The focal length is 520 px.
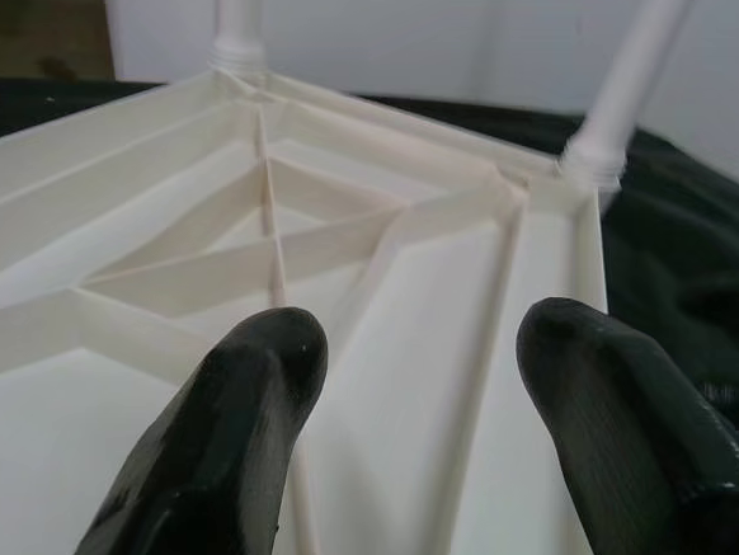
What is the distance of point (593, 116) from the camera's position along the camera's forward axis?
1.266ft

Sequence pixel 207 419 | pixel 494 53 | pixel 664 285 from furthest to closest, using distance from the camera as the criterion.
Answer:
pixel 494 53 > pixel 664 285 > pixel 207 419

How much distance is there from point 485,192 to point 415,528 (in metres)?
0.255

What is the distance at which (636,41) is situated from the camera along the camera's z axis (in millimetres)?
359

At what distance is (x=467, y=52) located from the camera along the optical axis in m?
0.595

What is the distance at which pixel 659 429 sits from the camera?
0.200 feet

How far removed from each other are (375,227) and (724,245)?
330 mm

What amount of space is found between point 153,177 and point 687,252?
0.402m

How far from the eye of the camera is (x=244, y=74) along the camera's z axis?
1.439 feet

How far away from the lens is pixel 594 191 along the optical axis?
377mm

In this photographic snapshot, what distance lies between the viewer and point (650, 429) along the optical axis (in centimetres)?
6.2

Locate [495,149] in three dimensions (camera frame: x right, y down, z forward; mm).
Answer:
(92, -93, 378)

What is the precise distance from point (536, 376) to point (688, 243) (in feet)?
1.348

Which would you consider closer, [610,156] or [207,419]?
[207,419]

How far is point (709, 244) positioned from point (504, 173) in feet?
0.663

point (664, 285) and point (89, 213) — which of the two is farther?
point (664, 285)

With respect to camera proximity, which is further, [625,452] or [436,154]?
[436,154]

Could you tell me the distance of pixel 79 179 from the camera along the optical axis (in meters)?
0.252

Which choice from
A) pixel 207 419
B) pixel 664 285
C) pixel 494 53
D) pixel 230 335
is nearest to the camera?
pixel 207 419

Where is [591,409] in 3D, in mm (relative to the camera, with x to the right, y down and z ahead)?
(33, 19, 75)

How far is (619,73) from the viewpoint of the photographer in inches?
14.55

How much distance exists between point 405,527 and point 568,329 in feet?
0.319

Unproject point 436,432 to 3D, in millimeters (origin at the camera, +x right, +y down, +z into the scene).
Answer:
(24, 56, 185)
